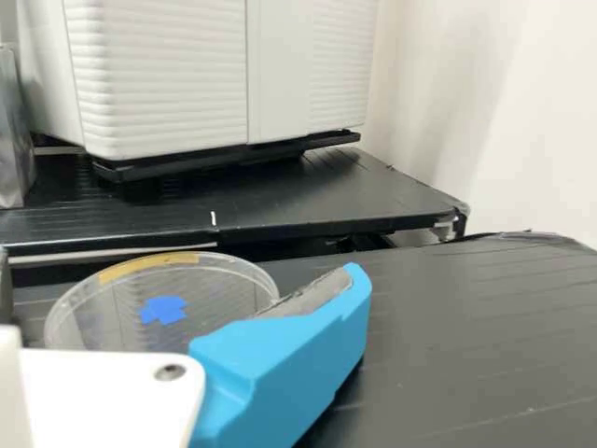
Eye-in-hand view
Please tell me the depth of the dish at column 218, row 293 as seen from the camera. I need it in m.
~0.158 m
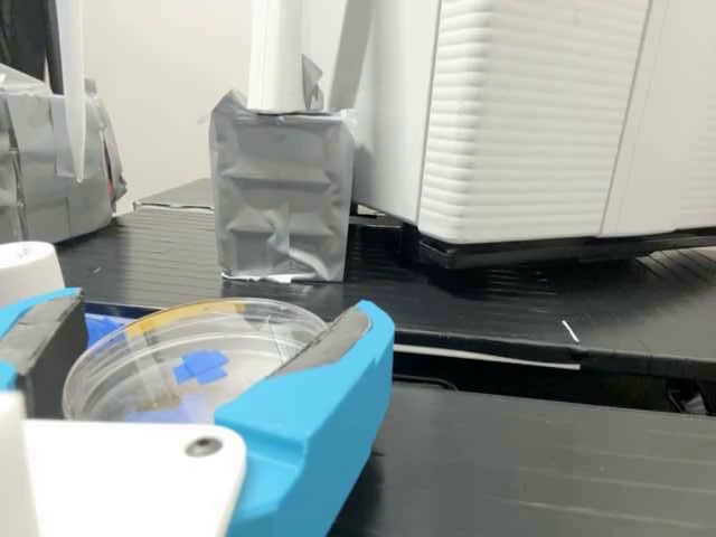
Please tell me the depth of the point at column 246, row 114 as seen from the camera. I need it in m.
~0.308 m
